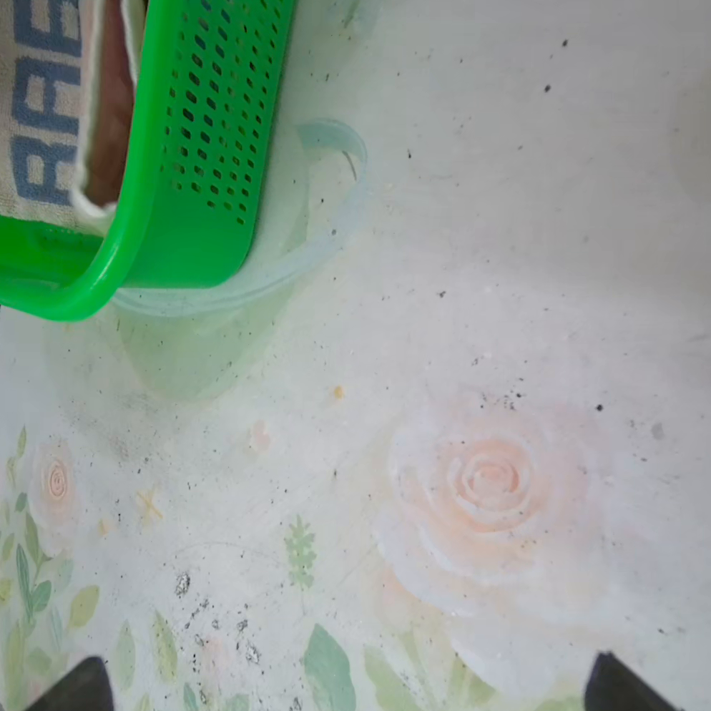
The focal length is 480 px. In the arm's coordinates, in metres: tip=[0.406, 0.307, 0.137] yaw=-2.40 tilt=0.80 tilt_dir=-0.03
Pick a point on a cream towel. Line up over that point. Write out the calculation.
Cream towel: pixel (1, 103)
Spot straight below the gripper: (524, 558)
Offset right in the picture ≈ -0.271 m
Offset up in the picture ≈ 0.232 m
Picture right, in the arm's axes = (cos(yaw), sin(yaw)) = (cos(-2.40), sin(-2.40)) = (-0.737, -0.675)
Picture up, in the arm's axes = (-sin(yaw), cos(yaw)) = (0.675, -0.737)
Move = offset right × picture right + offset up × picture up = -0.271 × (-0.737, -0.675) + 0.232 × (0.675, -0.737) = (0.356, 0.012) m
New position = tip + move = (0.406, 0.307) + (0.356, 0.012) = (0.762, 0.319) m
Length of the move = √(0.356² + 0.012²) = 0.356 m
Already lined up (within 0.02 m)? 0.356 ≥ 0.02, so no
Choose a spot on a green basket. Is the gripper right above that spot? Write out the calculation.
Green basket: pixel (216, 103)
Spot straight below the gripper: (524, 558)
Offset right in the picture ≈ -0.122 m
Offset up in the picture ≈ 0.193 m
Picture right, in the arm's axes = (cos(yaw), sin(yaw)) = (cos(-2.40), sin(-2.40)) = (-0.737, -0.675)
Picture up, in the arm's axes = (-sin(yaw), cos(yaw)) = (0.675, -0.737)
Move = offset right × picture right + offset up × picture up = -0.122 × (-0.737, -0.675) + 0.193 × (0.675, -0.737) = (0.220, -0.060) m
New position = tip + move = (0.406, 0.307) + (0.220, -0.060) = (0.626, 0.247) m
Length of the move = √(0.220² + (-0.060)²) = 0.228 m
Lined up (within 0.02 m)? 0.228 ≥ 0.02, so no
